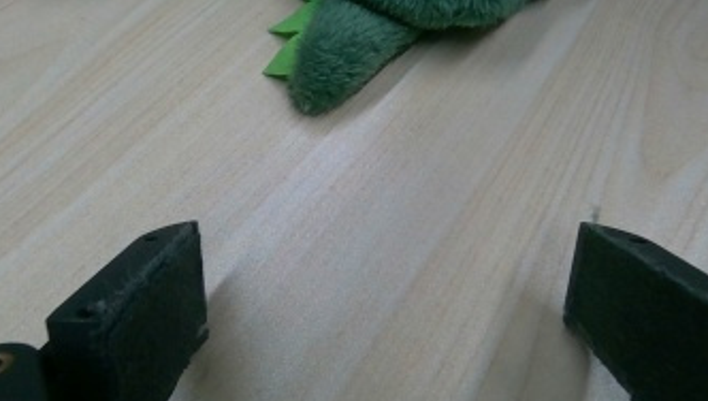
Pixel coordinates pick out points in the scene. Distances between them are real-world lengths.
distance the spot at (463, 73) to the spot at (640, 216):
6.2 centimetres
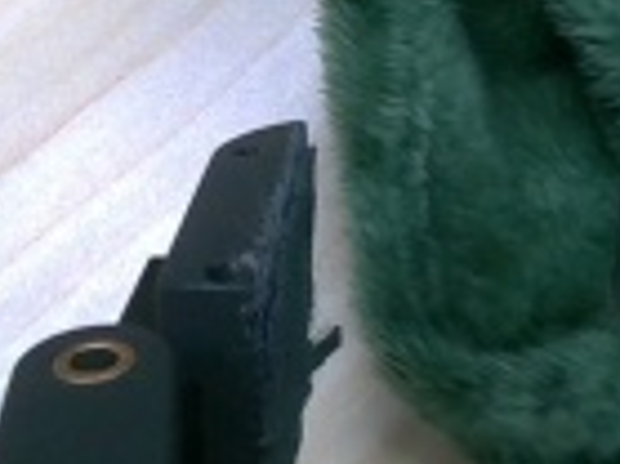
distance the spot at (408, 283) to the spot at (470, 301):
1.1 centimetres
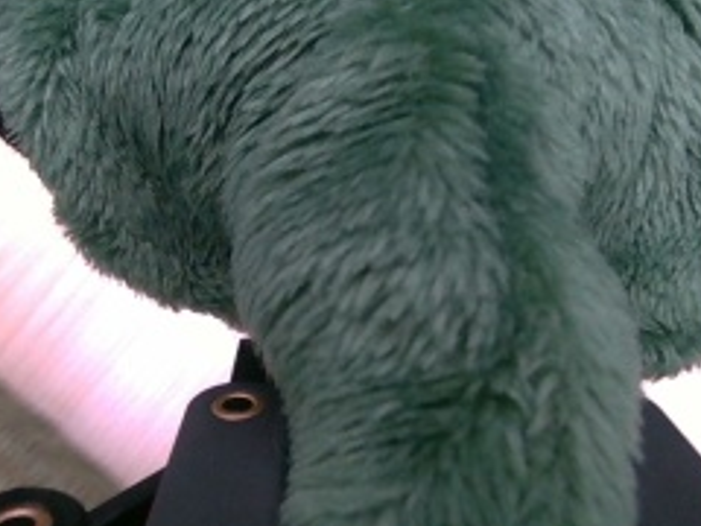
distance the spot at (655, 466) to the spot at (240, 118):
5.9 centimetres
